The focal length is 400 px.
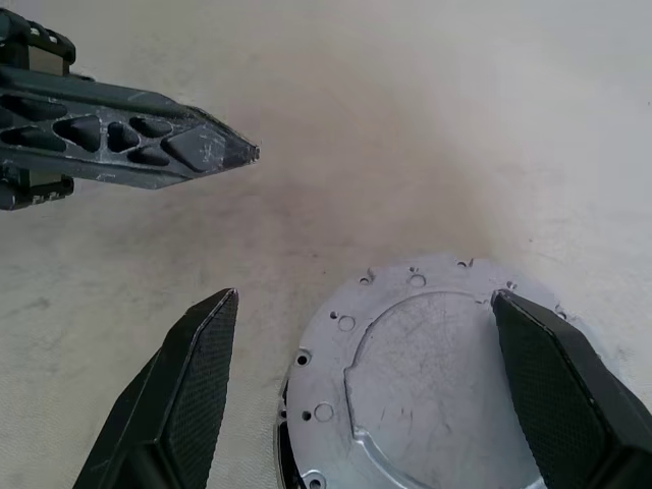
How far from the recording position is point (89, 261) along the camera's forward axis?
0.178 metres

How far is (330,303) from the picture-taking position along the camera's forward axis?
0.364 feet

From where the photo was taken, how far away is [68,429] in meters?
0.137

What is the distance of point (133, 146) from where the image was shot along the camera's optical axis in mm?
120

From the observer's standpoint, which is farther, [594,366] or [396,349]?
[396,349]

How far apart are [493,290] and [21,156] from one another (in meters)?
0.140

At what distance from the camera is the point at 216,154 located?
0.417ft

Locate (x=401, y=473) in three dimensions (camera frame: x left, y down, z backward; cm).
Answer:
(-1.7, 4.8, -8.4)

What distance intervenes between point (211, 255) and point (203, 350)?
10.1 centimetres

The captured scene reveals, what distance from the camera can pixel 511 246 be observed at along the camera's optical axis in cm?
17.2

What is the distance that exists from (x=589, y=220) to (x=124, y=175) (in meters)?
0.188

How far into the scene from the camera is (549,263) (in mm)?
165

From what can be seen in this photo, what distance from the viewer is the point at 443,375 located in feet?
0.312

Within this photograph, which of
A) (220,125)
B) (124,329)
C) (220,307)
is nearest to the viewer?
(220,307)

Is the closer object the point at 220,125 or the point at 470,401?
the point at 470,401

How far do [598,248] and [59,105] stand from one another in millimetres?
203

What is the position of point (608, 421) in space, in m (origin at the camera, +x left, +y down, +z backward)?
(-0.045, 0.028, -0.062)

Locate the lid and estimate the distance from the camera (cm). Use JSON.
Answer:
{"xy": [428, 378], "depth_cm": 9.4}
